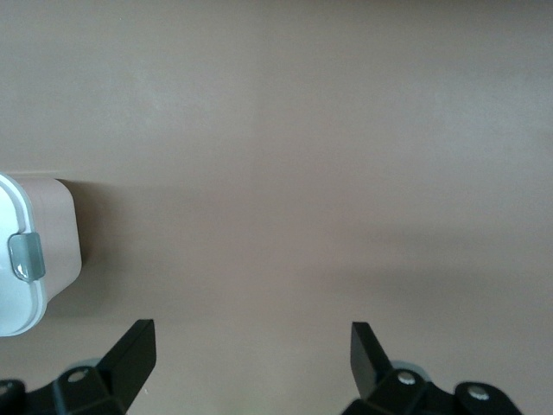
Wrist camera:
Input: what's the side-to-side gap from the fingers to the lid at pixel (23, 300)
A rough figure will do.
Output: 0.33 metres to the left
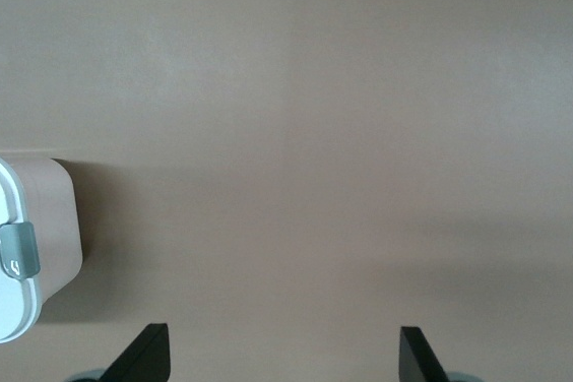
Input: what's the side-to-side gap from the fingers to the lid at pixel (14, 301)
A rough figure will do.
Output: 0.33 metres to the left
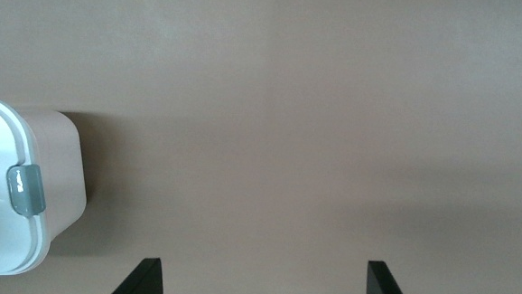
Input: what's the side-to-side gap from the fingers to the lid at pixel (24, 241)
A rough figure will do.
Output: 0.33 metres to the left
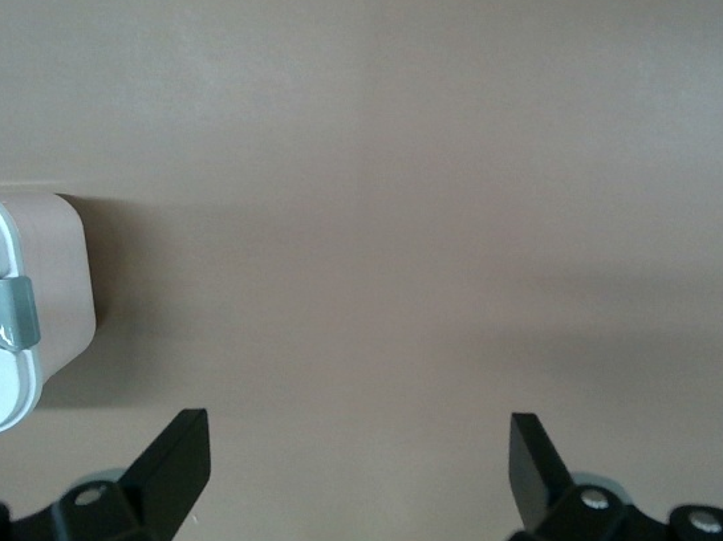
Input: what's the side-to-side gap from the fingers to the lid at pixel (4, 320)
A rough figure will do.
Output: 0.32 metres to the left
